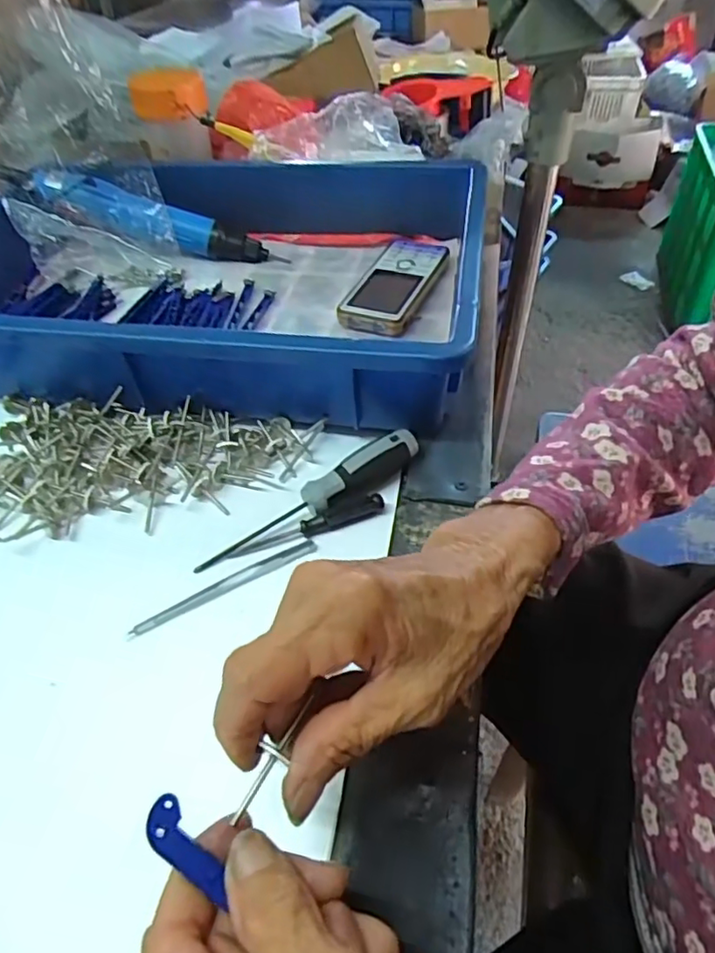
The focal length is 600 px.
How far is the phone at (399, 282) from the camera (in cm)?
50.0
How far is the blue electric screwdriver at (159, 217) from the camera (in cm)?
54.6
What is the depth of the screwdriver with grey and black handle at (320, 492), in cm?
34.8
